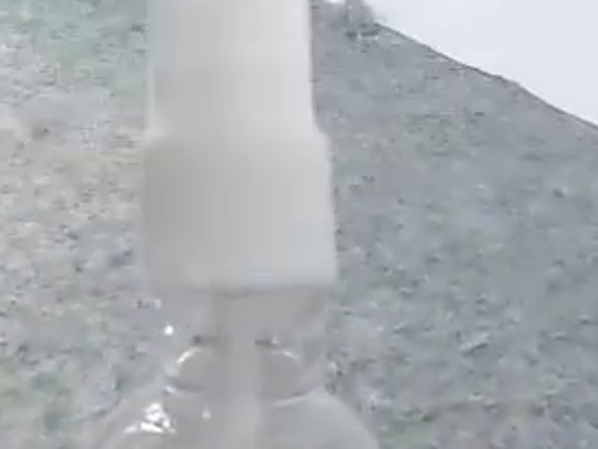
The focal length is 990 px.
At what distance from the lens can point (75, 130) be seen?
1.370 feet

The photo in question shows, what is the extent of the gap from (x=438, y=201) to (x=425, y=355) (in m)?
0.088

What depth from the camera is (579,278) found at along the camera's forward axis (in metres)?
0.374

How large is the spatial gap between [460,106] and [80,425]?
24.2cm

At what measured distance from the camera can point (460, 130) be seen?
44.4cm

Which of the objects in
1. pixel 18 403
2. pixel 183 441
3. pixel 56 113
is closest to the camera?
pixel 183 441

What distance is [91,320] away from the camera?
0.333 metres

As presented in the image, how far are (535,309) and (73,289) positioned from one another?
165 mm

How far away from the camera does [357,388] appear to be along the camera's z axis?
317mm

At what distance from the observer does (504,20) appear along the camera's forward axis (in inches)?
19.46

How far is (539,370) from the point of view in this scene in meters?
0.334

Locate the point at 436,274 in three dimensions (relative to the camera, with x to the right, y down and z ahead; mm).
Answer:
(51, 18, 366)

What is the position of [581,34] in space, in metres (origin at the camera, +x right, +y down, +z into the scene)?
(0.131, -0.088, 0.472)

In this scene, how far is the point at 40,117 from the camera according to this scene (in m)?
0.423

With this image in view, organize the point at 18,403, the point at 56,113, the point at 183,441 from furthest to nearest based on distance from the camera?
the point at 56,113 → the point at 18,403 → the point at 183,441

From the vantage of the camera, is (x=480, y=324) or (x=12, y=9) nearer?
(x=480, y=324)

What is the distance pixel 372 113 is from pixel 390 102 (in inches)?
0.57

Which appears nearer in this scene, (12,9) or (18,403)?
(18,403)

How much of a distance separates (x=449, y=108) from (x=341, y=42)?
7.2 centimetres

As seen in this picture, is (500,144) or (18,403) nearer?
(18,403)

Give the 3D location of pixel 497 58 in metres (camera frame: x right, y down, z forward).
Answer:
(0.099, -0.082, 0.504)

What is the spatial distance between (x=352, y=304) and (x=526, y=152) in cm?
13.1

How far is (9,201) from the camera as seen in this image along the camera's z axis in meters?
0.377
